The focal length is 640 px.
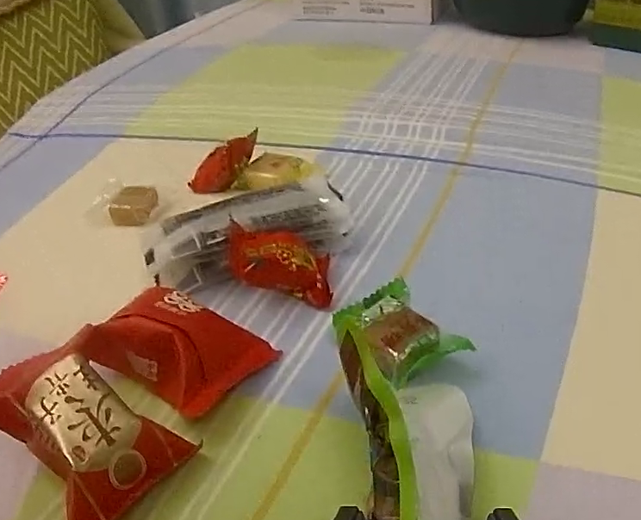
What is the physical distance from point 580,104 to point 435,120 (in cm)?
9.9

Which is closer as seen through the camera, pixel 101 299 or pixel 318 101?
pixel 101 299

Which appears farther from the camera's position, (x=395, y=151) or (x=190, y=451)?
(x=395, y=151)

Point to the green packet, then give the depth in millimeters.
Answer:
(401, 429), 138 millimeters

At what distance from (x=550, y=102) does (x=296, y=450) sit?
0.972 feet

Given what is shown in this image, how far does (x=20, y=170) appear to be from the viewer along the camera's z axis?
39.9cm

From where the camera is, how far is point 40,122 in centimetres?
46.3

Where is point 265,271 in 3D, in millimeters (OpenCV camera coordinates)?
(-20, 4, 240)

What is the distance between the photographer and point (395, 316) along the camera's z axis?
211 millimetres

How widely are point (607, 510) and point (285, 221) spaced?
0.164m

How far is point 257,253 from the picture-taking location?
24.0 centimetres

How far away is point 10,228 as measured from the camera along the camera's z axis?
1.104ft

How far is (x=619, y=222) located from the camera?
0.273 m

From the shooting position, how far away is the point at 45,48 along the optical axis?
1.092 m

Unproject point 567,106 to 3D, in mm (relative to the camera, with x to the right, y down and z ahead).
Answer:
(152, -102, 383)

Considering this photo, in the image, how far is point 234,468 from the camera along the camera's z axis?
18.8 centimetres

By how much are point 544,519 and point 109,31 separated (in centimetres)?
131.8

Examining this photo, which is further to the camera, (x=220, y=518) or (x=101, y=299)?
(x=101, y=299)
